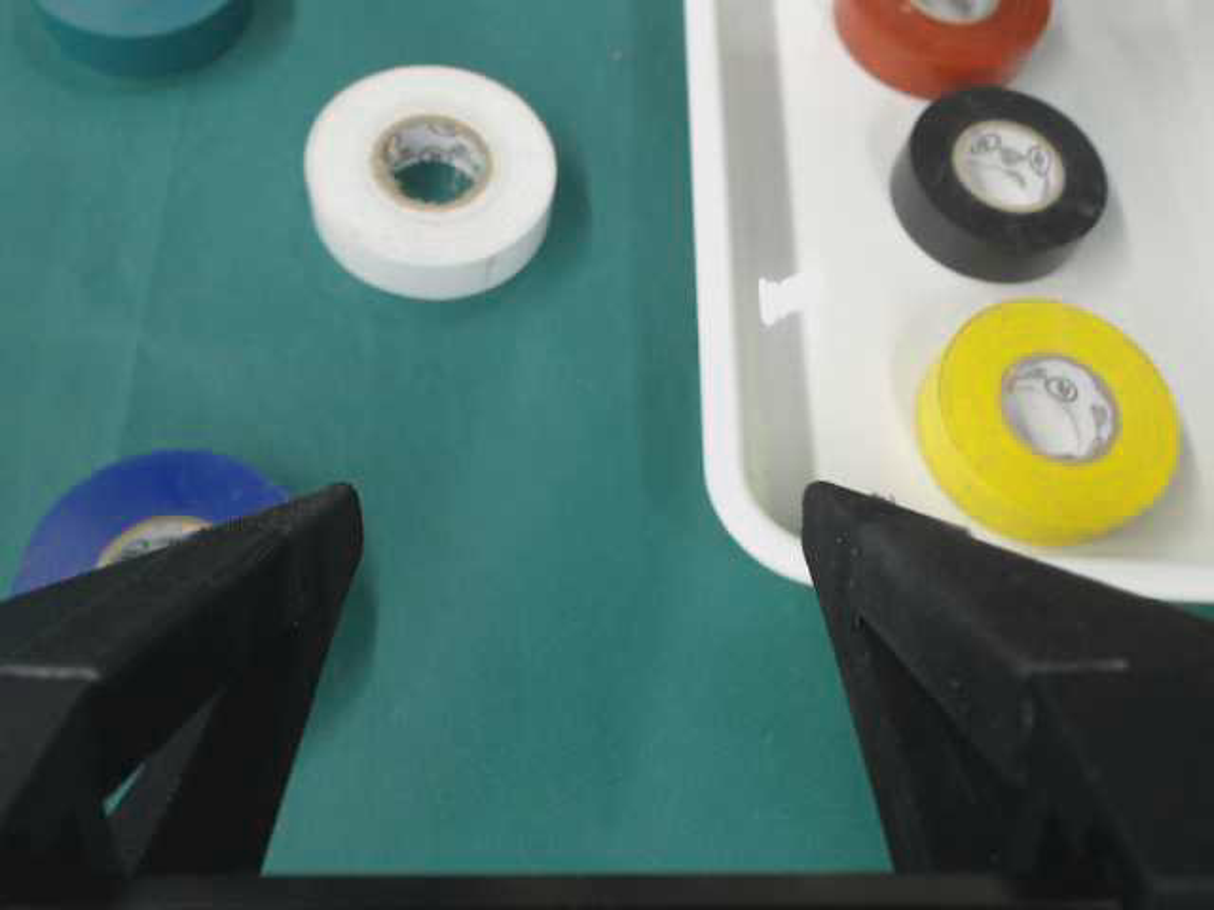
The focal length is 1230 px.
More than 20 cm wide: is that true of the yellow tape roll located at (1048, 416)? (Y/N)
N

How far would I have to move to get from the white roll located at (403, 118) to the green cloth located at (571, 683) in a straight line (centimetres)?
I'd say 18.1 cm.

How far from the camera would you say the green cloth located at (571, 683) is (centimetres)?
Its depth is about 32.7 cm.

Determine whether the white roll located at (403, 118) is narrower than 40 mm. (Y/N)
N

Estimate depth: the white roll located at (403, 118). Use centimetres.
The depth is 37.9 cm.

